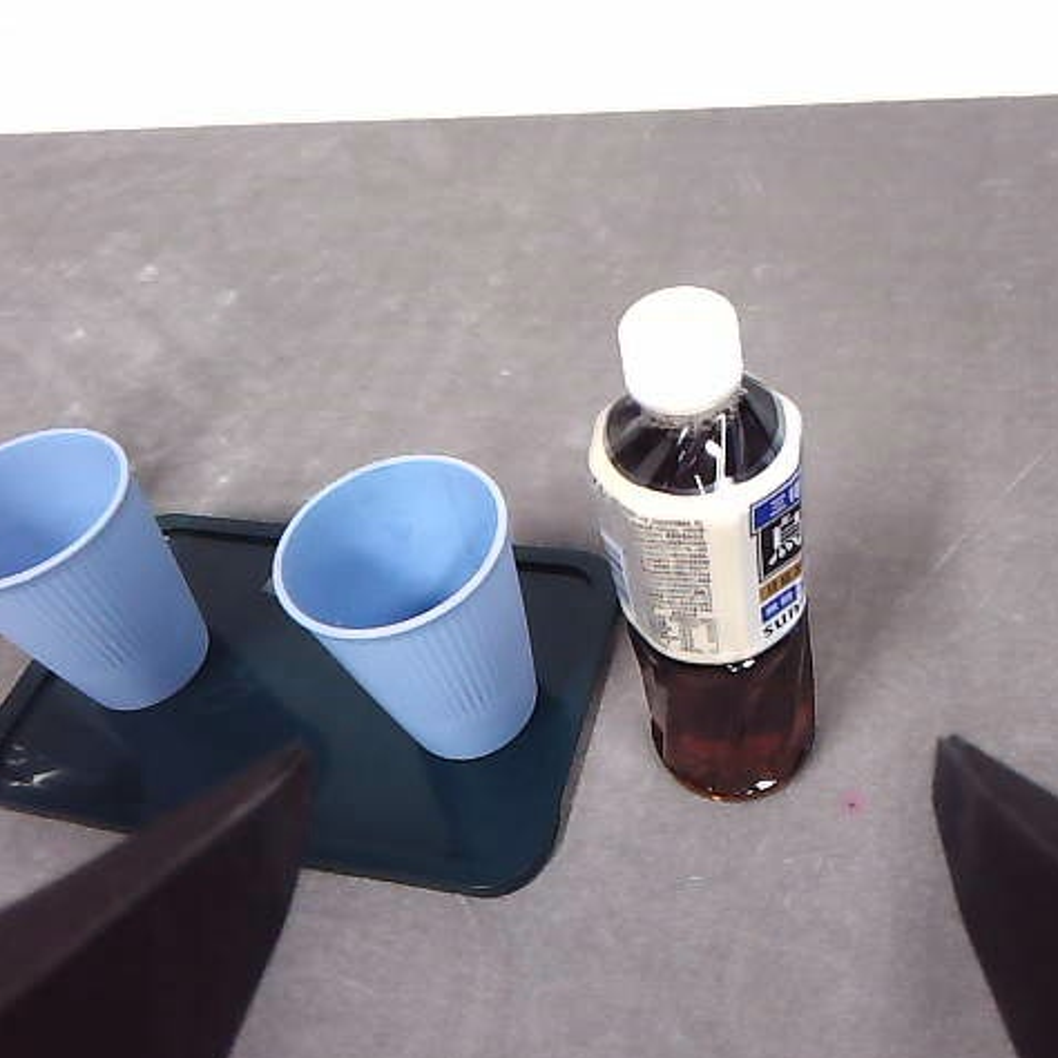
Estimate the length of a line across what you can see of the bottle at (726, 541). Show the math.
Physical size ≈ 5.7 cm
Opposite edges: (603, 547), (799, 538)
Size in pixels = √((799 − 603)² + (547 − 538)²) = 196 px
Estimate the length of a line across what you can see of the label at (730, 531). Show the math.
Physical size ≈ 5.8 cm
Opposite edges: (603, 545), (800, 524)
Size in pixels = √((800 − 603)² + (545 − 524)²) = 198 px
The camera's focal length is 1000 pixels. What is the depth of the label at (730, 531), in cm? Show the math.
Distance from the camera = focal length × physical size / size in pixels = 1000 × 5.8 / 198 = 29.3 cm
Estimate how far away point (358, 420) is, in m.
0.556
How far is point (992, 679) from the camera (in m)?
0.404
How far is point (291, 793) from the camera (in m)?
0.115
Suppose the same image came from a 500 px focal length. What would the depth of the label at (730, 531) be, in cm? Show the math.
Distance from the camera = focal length × physical size / size in pixels = 500 × 5.8 / 198 = 14.6 cm
